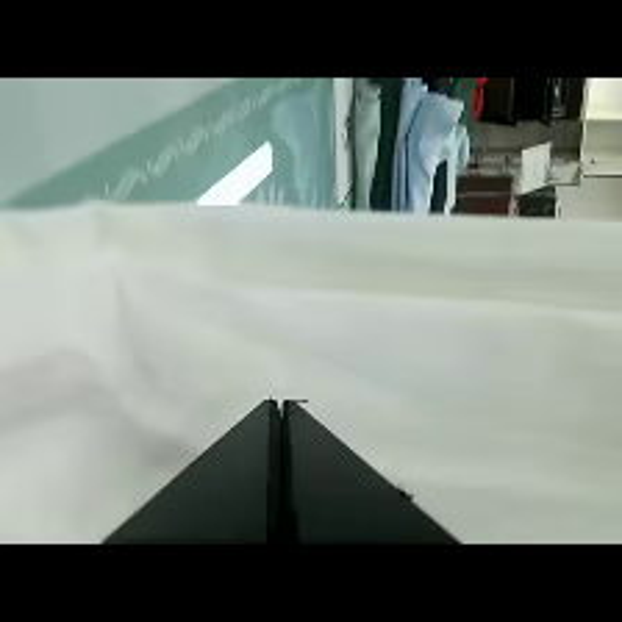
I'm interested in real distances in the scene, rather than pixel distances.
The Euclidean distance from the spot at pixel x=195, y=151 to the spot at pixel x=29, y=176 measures thirteen centimetres.
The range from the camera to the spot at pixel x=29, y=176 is twenty-four centimetres.
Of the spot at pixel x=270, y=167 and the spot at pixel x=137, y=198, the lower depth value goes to the spot at pixel x=137, y=198.
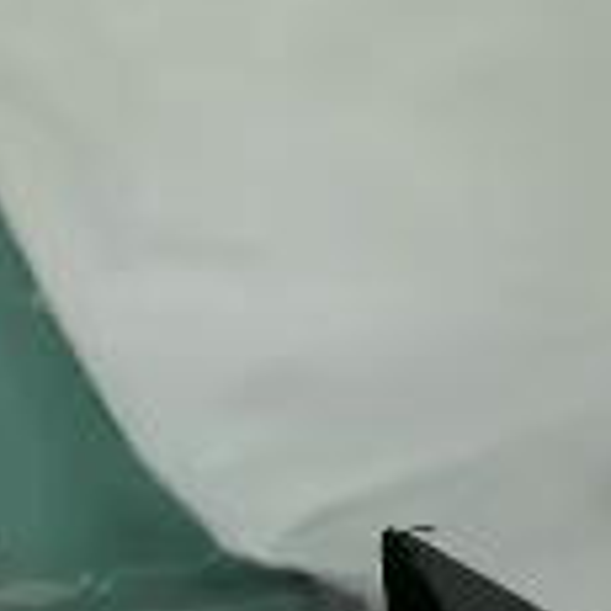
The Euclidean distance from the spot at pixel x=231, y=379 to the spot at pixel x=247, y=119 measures seven centimetres.
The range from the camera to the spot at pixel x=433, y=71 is twenty-seven centimetres.
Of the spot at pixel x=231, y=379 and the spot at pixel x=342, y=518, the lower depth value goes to the spot at pixel x=231, y=379.
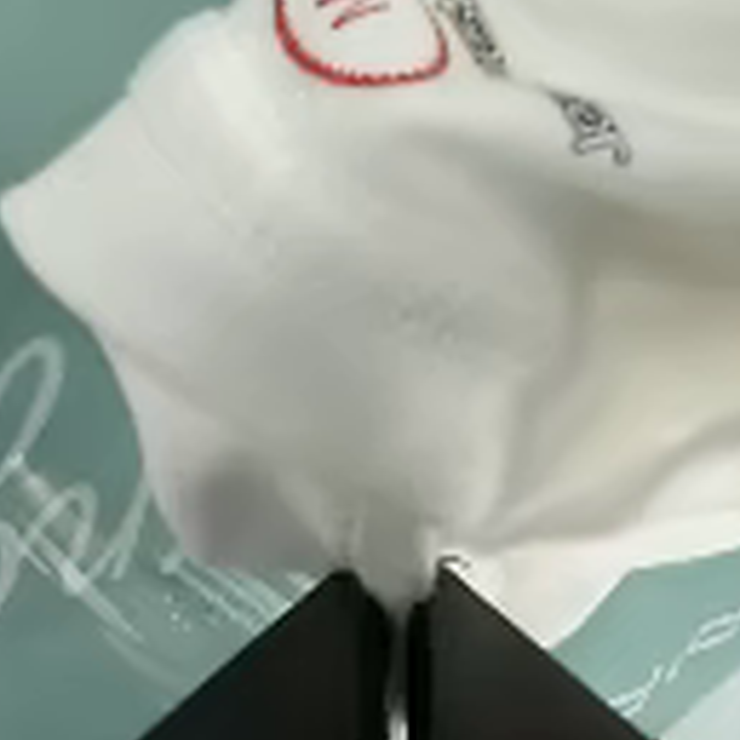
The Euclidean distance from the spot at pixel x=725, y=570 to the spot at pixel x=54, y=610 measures seventeen centimetres.
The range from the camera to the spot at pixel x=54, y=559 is eighteen centimetres.
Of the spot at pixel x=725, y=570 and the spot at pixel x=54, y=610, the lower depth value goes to the spot at pixel x=54, y=610.
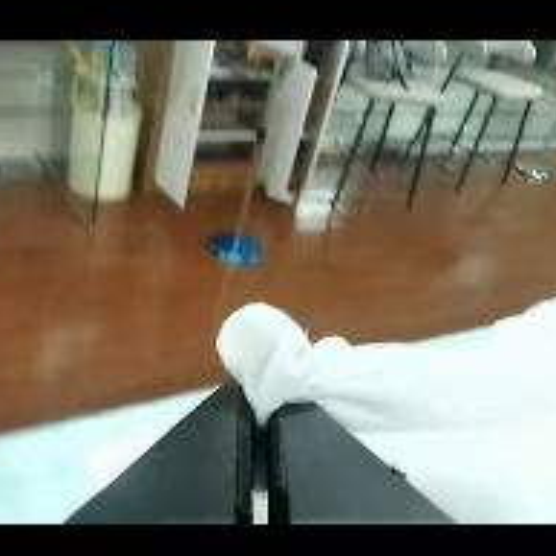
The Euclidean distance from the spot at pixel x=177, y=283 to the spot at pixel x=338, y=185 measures one hundred twenty-two centimetres.
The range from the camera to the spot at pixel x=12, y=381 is one hundred eighty-one centimetres.
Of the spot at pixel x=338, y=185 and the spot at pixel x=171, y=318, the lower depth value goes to the spot at pixel x=171, y=318.
